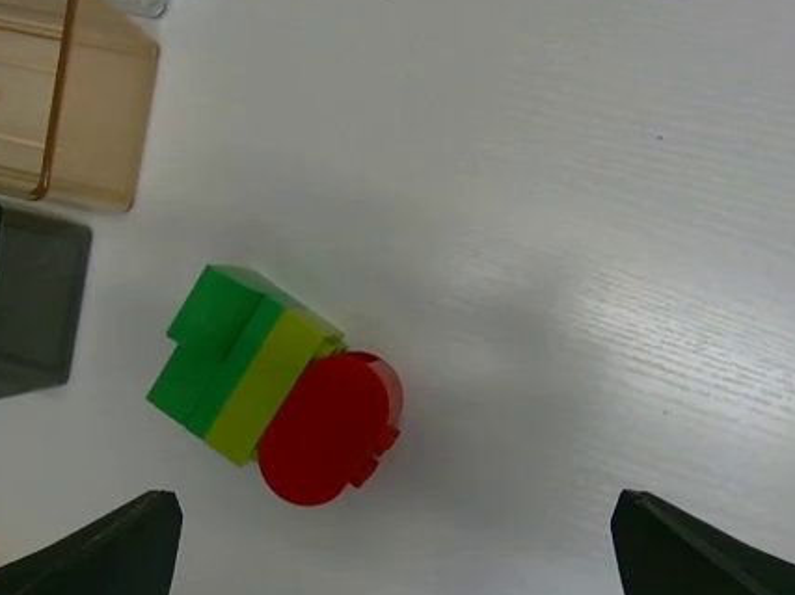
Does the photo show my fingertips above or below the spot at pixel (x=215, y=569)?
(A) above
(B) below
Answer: A
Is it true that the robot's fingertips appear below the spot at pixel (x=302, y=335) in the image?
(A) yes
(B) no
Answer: A
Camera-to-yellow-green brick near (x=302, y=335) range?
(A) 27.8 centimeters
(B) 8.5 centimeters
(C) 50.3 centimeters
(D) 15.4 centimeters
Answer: A
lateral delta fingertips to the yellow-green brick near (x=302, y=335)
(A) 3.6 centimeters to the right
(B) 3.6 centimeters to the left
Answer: B
